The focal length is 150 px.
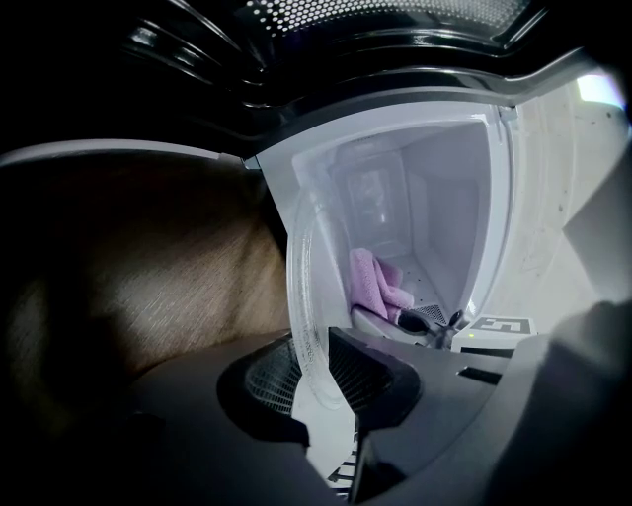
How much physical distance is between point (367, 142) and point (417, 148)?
99 millimetres

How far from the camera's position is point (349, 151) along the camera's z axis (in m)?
0.272

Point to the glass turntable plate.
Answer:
[314,282]

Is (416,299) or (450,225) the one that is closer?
(450,225)

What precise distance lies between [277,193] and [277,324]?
4.94 inches

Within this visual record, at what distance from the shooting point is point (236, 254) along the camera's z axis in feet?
0.350

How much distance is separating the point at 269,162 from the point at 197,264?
10.0 cm

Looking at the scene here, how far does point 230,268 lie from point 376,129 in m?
0.151

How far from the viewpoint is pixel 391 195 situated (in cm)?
33.1

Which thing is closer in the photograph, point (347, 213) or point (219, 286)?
point (219, 286)

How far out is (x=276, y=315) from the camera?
0.138 meters

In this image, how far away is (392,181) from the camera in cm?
31.4

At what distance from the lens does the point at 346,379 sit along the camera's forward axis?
0.259 feet

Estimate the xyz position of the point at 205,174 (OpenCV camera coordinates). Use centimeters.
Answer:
(-7.7, -5.8, 8.4)

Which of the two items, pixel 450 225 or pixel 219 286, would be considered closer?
pixel 219 286

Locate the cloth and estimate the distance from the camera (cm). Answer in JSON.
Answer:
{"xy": [371, 282], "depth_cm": 16.4}

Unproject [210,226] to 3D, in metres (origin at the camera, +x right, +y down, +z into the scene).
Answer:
(-0.070, -0.020, 0.087)

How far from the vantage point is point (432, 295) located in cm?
25.3

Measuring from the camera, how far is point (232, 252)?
103 millimetres
